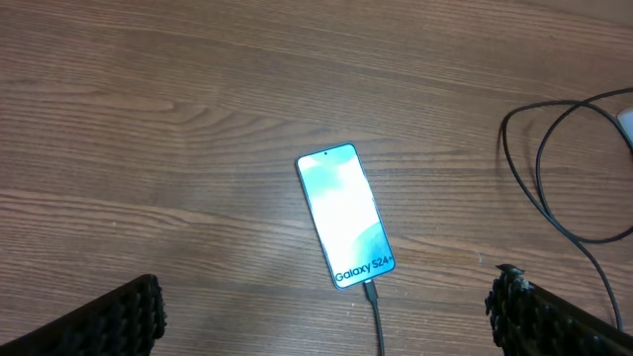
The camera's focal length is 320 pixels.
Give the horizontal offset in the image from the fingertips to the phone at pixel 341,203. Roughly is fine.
Right 0.03 m

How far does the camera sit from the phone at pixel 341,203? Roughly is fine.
~0.37 m

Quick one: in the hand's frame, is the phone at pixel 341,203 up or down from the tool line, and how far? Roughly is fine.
Down 0.12 m

